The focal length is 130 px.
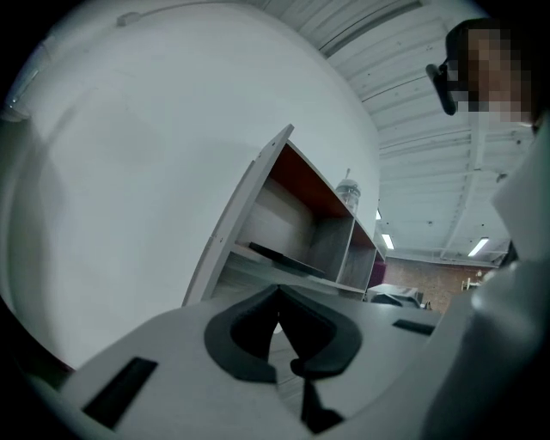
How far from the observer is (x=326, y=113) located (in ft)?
1.744

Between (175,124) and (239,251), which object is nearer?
(239,251)

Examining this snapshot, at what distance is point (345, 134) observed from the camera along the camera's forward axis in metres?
0.633

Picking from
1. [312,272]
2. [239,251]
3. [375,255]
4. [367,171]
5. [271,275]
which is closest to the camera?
[239,251]

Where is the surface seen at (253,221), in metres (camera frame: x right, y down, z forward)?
(-0.053, 0.002, 0.333)

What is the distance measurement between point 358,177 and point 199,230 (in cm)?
85.5

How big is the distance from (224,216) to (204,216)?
48 millimetres

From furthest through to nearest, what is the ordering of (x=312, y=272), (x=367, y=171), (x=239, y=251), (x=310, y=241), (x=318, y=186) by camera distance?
(x=367, y=171)
(x=310, y=241)
(x=318, y=186)
(x=312, y=272)
(x=239, y=251)

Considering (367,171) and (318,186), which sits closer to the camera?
(318,186)

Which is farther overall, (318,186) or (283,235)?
(283,235)

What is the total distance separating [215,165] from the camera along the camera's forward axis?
0.918 ft

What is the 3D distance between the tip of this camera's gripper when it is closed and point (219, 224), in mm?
219

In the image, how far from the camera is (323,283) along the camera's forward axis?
0.286 meters

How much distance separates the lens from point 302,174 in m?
0.291

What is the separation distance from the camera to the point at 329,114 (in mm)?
551

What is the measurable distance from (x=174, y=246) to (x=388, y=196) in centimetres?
309.8

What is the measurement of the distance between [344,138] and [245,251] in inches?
31.50

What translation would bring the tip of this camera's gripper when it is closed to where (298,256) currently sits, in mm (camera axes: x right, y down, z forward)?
(72, 66, 309)

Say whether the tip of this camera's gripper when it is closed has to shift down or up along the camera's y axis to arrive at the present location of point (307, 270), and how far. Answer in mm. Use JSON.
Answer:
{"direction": "down", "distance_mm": 37}

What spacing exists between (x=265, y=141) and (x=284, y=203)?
197 millimetres

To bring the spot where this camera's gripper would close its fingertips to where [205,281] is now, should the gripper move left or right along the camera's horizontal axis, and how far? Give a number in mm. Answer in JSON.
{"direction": "left", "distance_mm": 106}

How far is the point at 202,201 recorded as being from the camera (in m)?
0.267

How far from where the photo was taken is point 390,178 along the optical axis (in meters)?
1.694

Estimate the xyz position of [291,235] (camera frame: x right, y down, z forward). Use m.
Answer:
(0.054, 0.045, 0.402)

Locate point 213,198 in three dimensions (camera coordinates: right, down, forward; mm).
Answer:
(-140, -52, 280)

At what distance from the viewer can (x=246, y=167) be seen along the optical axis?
32.0 centimetres

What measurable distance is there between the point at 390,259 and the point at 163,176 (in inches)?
238.35
